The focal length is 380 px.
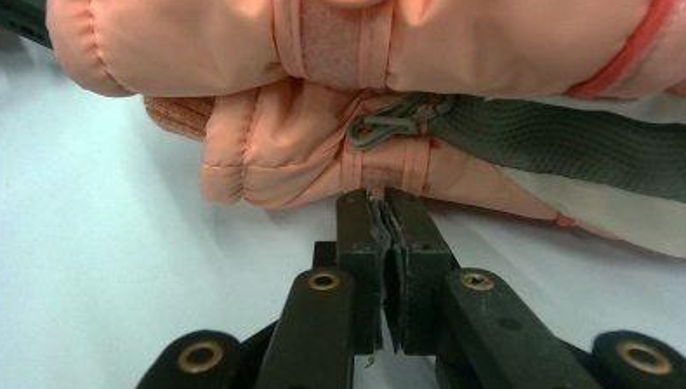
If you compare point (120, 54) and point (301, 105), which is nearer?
point (120, 54)

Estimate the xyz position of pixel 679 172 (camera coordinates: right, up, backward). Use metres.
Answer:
(0.077, 0.005, -0.086)

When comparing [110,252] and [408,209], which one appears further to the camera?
[110,252]

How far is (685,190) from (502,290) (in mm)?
59

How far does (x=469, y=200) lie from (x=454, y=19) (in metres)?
0.055

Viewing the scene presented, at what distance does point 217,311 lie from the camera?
0.114 m

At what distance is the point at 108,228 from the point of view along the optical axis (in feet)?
0.449

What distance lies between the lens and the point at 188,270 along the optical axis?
12.3 centimetres

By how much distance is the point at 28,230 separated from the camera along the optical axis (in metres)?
0.142

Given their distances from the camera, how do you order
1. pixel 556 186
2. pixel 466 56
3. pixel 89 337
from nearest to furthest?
pixel 466 56 → pixel 556 186 → pixel 89 337

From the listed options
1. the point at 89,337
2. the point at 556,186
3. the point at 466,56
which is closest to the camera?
the point at 466,56

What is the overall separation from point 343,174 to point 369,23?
0.037 meters

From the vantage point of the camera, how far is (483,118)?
0.309 ft

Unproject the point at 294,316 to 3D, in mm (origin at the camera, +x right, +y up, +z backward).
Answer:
(-8, -19, -59)

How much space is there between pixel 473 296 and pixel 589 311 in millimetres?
56

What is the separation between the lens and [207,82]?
8.3 cm

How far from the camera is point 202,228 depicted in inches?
5.15

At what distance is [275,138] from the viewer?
0.311ft

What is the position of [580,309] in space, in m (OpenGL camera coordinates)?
(0.062, -0.030, -0.098)

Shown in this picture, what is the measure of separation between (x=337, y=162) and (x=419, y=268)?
3.9 centimetres

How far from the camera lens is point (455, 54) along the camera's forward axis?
0.230ft

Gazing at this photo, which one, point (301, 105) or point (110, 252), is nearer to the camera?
point (301, 105)

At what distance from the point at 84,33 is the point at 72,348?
94mm
